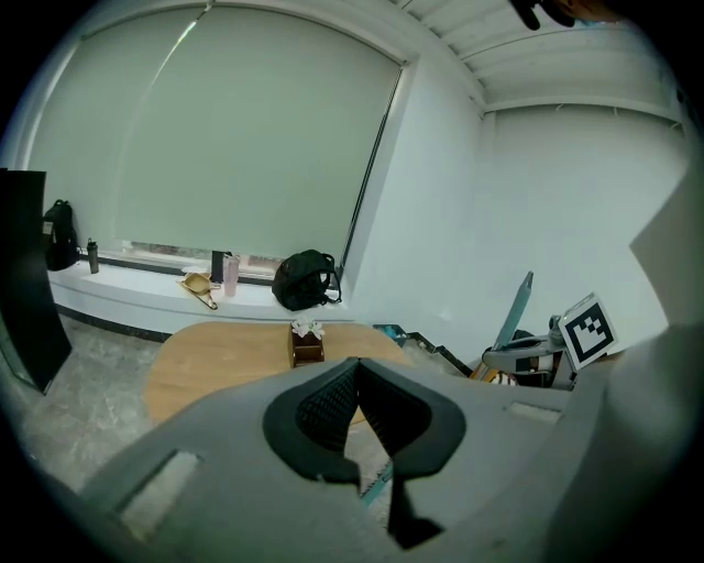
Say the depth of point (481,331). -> 123.0 cm.
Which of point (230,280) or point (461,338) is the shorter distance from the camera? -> Point (230,280).
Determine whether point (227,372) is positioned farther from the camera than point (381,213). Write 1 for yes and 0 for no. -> 0
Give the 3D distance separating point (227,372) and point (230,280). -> 63.8 cm.
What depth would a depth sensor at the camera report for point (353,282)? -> 117.6 cm.
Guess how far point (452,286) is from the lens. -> 152.2 cm.
